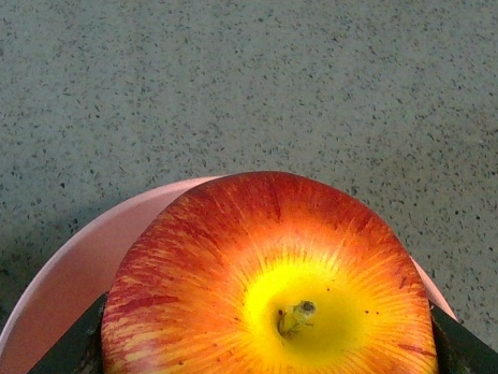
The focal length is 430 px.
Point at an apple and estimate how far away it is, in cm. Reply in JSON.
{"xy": [267, 333], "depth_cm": 7.3}
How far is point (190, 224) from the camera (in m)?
0.079
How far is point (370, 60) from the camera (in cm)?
25.4
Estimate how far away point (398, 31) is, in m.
0.269
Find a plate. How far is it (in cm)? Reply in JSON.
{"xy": [78, 272], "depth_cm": 12.4}
